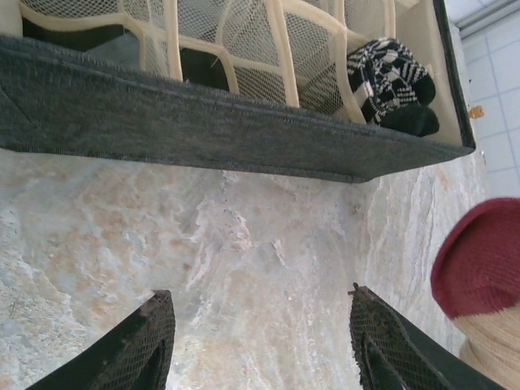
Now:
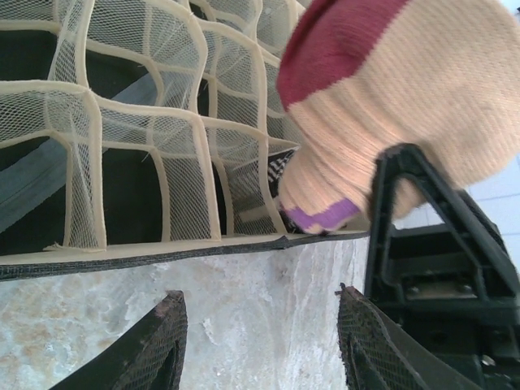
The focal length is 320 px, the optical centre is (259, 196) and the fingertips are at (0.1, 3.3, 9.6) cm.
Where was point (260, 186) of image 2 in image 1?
[338, 84]
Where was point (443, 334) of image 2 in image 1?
out of view
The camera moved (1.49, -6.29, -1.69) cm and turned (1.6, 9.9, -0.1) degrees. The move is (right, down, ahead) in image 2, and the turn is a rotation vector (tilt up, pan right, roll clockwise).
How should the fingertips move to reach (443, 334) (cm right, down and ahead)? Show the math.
In image 1: out of view, so can't triangulate
Depth by eye ≈ 14.2 cm
Right of the camera ≈ 8.3 cm
Down from the camera ≈ 6.2 cm
From the fingertips = (right, down, depth) − fingertips = (8.3, 6.2, 14.2) − (0.1, 3.3, 9.6) = (8.2, 2.9, 4.6) cm
If I closed now, would that point be between the fingertips? no
